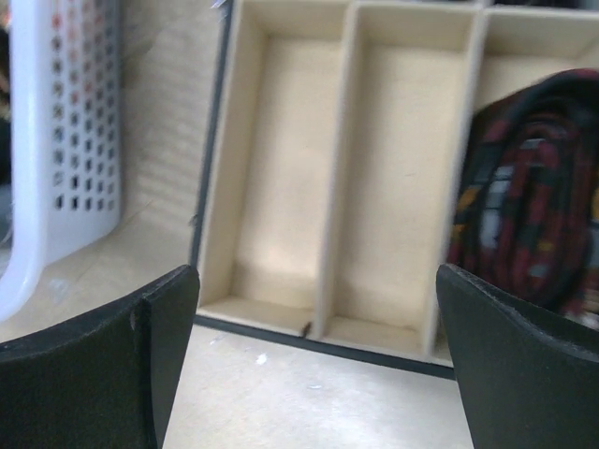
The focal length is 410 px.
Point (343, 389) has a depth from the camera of 0.241 metres.
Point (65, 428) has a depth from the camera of 0.074 metres.
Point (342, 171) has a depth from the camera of 0.230 metres.
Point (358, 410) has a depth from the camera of 0.239 metres.
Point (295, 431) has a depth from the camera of 0.248 metres.
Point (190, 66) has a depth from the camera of 0.262 metres.
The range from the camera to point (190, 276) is 0.143 metres.
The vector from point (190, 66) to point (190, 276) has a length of 0.170 metres.
